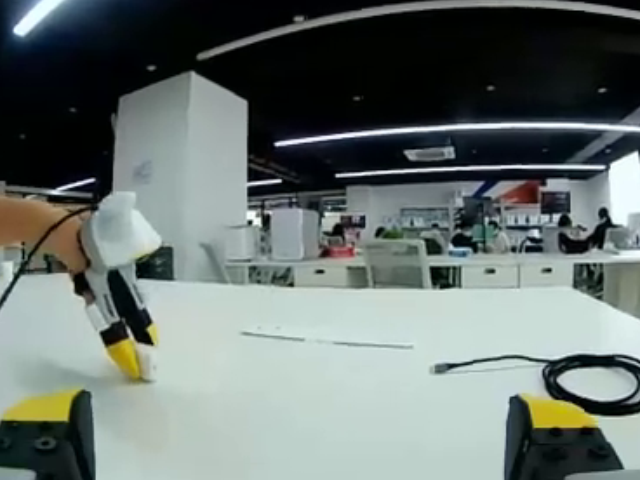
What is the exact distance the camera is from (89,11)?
2020 mm

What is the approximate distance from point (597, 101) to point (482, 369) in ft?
16.602

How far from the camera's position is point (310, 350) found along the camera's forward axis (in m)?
0.518

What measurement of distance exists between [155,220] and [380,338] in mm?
3092

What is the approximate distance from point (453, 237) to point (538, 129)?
7.109ft

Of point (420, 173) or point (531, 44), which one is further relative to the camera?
point (420, 173)

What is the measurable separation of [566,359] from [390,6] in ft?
9.140

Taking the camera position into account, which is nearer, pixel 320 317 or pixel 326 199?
pixel 320 317

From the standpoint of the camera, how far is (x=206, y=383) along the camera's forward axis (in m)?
0.381

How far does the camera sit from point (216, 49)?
9.648 ft

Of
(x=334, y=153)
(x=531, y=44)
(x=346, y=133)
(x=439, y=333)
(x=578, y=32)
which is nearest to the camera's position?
(x=439, y=333)

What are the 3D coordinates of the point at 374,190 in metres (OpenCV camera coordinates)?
(0.830, -0.745, 5.469)

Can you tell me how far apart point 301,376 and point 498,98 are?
458.9 centimetres

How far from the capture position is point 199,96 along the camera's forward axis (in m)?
3.242

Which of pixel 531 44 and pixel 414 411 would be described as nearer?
pixel 414 411

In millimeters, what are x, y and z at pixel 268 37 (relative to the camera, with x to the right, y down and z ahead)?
(-411, -1716, 2749)

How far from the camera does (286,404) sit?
334 millimetres

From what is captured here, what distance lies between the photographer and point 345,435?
0.888 ft

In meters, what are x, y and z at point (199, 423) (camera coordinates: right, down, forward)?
(-0.105, 0.164, 0.284)

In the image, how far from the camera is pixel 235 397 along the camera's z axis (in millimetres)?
346

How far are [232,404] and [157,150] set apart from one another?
11.120 ft

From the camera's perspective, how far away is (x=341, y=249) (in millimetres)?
3310

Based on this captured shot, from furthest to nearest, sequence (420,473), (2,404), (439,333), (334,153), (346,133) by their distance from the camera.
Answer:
(334,153)
(346,133)
(439,333)
(2,404)
(420,473)
